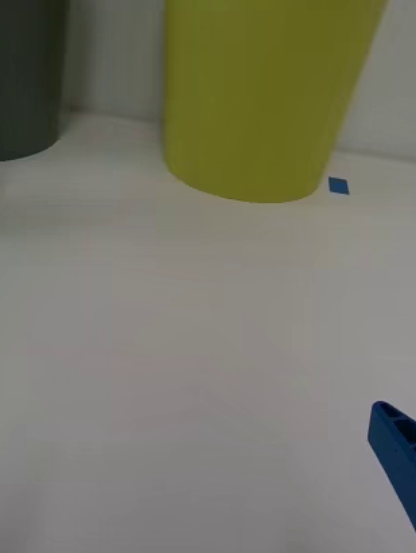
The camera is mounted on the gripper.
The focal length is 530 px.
Using depth, how far is the gray bin @ (16, 2) from the surface at (198, 0) (inches)? Answer in JSON.
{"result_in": 5.8}
Can you tell if the light green bin @ (276, 42) is closer to the camera than the surface at (194, 365)? Answer in JSON.
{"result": false}
Check whether the distance from the camera to the gray bin @ (16, 2) is below 9 in. Answer in JSON.
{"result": false}
Which is the more faraway one, the surface at (198, 0) or the surface at (206, 136)? Answer in JSON.
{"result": "surface at (206, 136)"}
quick q: the surface at (123, 81) under 55 in from the cam? Answer in JSON.
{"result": true}
Of the surface at (107, 162) and the surface at (102, 339), is the latter farther from the camera? Answer in JSON.
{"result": false}
distance from camera to the surface at (240, 312) (inches)? Answer in JSON.
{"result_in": 13.4}
Could you work out the distance between the light green bin @ (276, 42) and the surface at (107, 162) (inches)? Answer in JSON.
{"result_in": 7.8}
